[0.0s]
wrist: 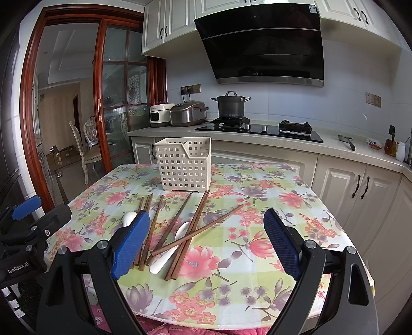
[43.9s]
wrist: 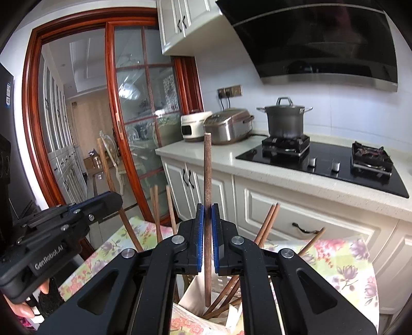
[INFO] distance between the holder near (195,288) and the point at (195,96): 157.1 centimeters.
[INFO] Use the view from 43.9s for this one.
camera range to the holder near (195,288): 18.0 centimeters.
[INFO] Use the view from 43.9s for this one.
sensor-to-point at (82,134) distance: 388.7 centimeters.
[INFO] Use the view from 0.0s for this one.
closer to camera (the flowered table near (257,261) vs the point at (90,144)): The flowered table near (257,261).
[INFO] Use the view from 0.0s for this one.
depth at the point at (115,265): 5.9 centimeters.
